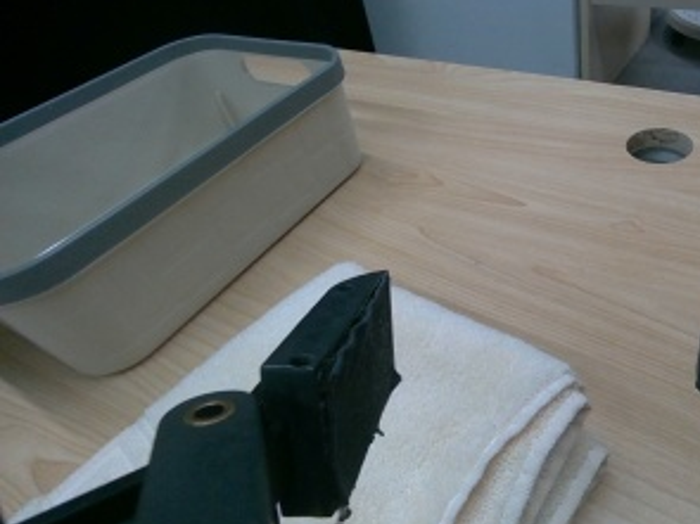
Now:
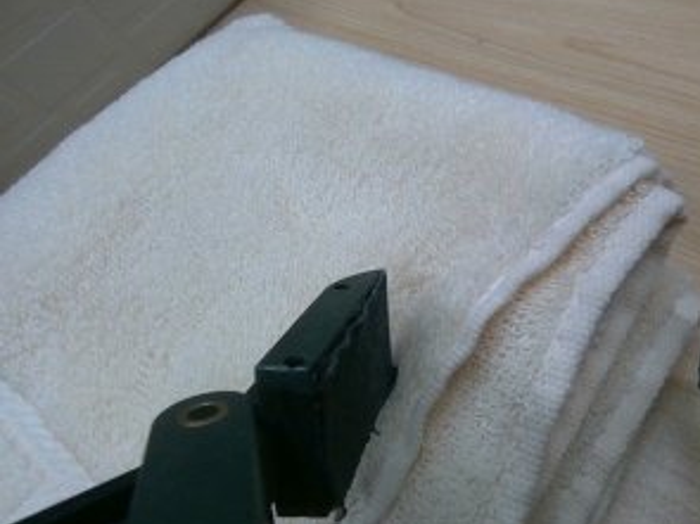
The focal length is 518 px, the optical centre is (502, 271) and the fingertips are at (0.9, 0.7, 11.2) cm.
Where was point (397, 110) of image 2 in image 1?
[438, 340]
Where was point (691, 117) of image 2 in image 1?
[610, 327]
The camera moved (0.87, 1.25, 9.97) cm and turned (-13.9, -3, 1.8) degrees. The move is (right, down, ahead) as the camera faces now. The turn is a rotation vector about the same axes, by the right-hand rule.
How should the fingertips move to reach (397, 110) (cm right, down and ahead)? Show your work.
In image 1: (438, 340)
Lens distortion: small
With the camera's turn undone = (438, 340) rotated by (13.9, 3, -1.8) degrees = (466, 215)
Disparity in y = 215 - 110 = 105 px
Pixels from centre = 215 - 271 = -56 px
Depth = (focal length × move down - pixels from centre × move ahead) / disparity = (518 × 1.25 - (-56) × 9.97) / 105 = (647.5 - (-558.32)) / 105 = 1205.82 / 105 = 11.5 cm
Right of the camera = (x - centre x) × depth / focal length = (397 - 502) × 11.5 / 518 = -2.3 cm
Down from the camera = (y - centre y) × depth / focal length = (110 - 271) × 11.5 / 518 = -3.6 cm
Offset = (right, down, depth) - fingertips = (-2.3, -3.6, 11.5) - (0.9, 0.7, 11.2) = (-3.2, -4.3, 0.3) cm
Between the fingers? no
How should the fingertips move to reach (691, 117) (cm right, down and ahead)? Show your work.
In image 1: (610, 327)
Lens distortion: small
With the camera's turn undone = (610, 327) rotated by (13.9, 3, -1.8) degrees = (639, 197)
Disparity in y = 197 - 117 = 80 px
Pixels from centre = 197 - 271 = -74 px
Depth = (focal length × move down - pixels from centre × move ahead) / disparity = (518 × 1.25 - (-74) × 9.97) / 80 = (647.5 - (-737.78)) / 80 = 1385.28 / 80 = 17.3 cm
Right of the camera = (x - centre x) × depth / focal length = (691 - 502) × 17.3 / 518 = 6.3 cm
Down from the camera = (y - centre y) × depth / focal length = (117 - 271) × 17.3 / 518 = -5.1 cm
Offset = (right, down, depth) - fingertips = (6.3, -5.1, 17.3) - (0.9, 0.7, 11.2) = (5.4, -5.8, 6.1) cm
Between the fingers? no
